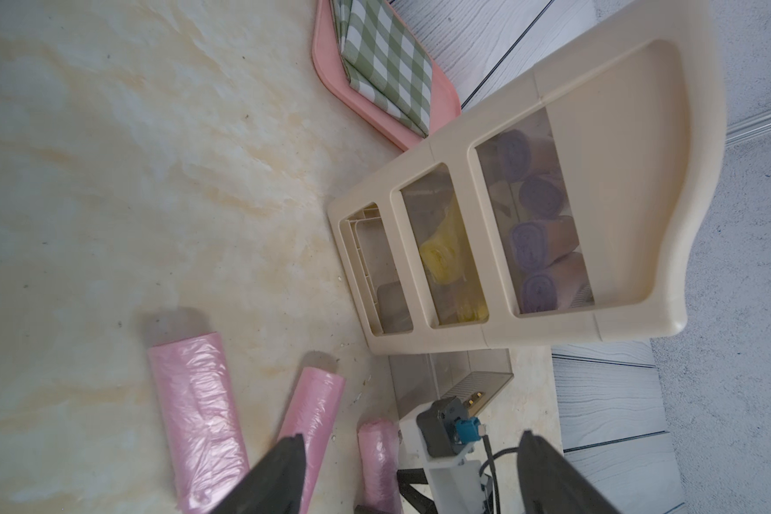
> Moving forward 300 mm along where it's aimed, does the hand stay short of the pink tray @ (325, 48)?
Yes
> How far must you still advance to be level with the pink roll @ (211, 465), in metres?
0.048 m
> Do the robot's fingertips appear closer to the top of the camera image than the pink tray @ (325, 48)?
No
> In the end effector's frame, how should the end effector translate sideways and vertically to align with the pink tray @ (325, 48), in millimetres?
90 mm left / 157 mm up
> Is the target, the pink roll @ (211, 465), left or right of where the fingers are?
Left
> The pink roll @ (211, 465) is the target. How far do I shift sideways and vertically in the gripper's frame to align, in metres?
0.116 m left / 0.086 m down
